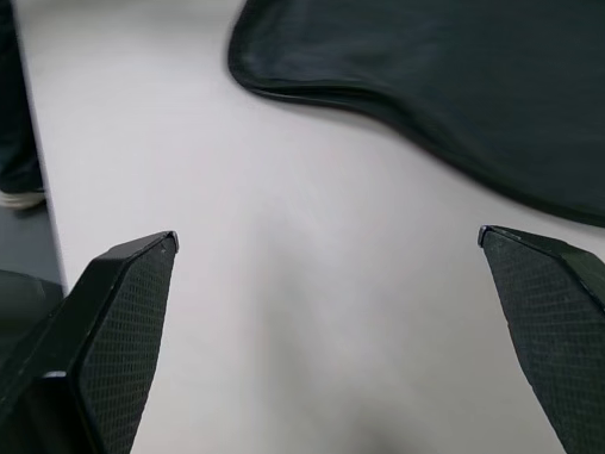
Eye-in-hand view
Depth reading at point (387, 125), in inches?
Answer:
8.0 inches
From this vantage point, how far off is point (226, 86), in inches?
Answer:
8.7 inches
From the camera's viewpoint, is point (580, 409) closer in than point (337, 324)?
Answer:
yes
